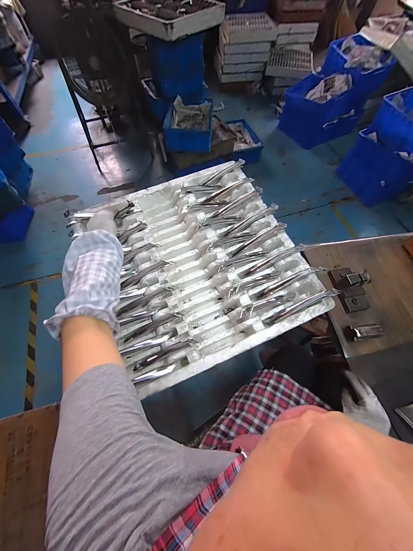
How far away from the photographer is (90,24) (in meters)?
1.683

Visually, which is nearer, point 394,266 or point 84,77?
point 394,266

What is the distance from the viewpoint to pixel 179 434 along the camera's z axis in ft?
3.290

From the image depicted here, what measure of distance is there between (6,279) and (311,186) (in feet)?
8.197

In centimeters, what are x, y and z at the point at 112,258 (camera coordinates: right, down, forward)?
(-20.8, -3.8, 44.6)

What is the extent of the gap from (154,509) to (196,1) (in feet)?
7.555

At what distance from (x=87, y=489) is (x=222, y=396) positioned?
111.9 cm

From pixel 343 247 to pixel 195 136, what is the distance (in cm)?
131.5

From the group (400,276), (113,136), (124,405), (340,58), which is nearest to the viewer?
(124,405)

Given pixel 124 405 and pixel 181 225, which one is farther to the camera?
pixel 181 225

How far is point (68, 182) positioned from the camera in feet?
5.847

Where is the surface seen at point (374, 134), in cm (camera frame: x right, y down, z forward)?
(120.4, -100.6, 144.2)

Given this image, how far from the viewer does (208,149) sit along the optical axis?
149.3 centimetres

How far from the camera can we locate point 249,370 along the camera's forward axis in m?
1.161

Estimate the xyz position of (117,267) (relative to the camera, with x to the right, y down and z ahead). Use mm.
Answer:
(-199, -18, 451)

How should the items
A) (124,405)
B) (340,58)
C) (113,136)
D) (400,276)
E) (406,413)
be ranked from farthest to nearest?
(113,136) > (340,58) > (400,276) > (406,413) > (124,405)

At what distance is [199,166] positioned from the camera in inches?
65.77

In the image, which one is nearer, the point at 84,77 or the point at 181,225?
the point at 181,225

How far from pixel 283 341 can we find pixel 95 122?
261.8 centimetres

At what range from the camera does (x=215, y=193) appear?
2.129ft

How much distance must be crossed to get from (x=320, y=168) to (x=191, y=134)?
1.262m

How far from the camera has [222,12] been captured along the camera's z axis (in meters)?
1.281

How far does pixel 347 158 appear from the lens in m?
1.642
